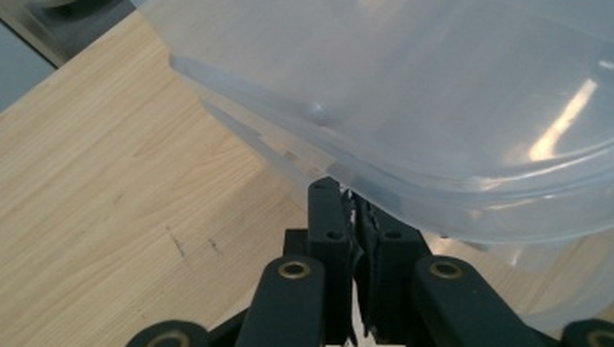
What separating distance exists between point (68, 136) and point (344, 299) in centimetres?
36.2

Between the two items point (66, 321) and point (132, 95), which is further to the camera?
point (132, 95)

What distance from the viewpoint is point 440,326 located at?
0.196ft

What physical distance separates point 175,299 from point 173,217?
60 mm

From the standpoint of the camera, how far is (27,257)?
299mm

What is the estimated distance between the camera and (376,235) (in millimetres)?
85

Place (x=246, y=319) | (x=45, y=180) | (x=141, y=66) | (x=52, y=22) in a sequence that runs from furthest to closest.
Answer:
(x=52, y=22)
(x=141, y=66)
(x=45, y=180)
(x=246, y=319)

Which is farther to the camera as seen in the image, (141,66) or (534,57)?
(141,66)

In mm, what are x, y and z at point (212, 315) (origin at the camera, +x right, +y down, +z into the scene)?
(-58, 88, 236)

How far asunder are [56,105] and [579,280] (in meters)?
0.447

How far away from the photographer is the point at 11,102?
122.6 cm

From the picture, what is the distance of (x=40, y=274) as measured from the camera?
287 millimetres

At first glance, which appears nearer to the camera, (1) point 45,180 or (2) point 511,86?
(2) point 511,86

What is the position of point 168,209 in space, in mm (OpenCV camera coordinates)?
(-102, 26, 285)

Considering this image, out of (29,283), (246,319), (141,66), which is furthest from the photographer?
(141,66)

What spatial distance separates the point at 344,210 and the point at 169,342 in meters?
0.052

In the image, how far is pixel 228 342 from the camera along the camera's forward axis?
6.7 cm

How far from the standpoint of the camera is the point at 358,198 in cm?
11.1

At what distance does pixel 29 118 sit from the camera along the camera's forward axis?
1.261 ft

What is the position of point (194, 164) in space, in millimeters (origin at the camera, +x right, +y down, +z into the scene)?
(-86, -7, 298)

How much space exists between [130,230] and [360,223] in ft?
0.785

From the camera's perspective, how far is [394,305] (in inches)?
3.15

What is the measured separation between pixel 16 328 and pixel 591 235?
373 mm
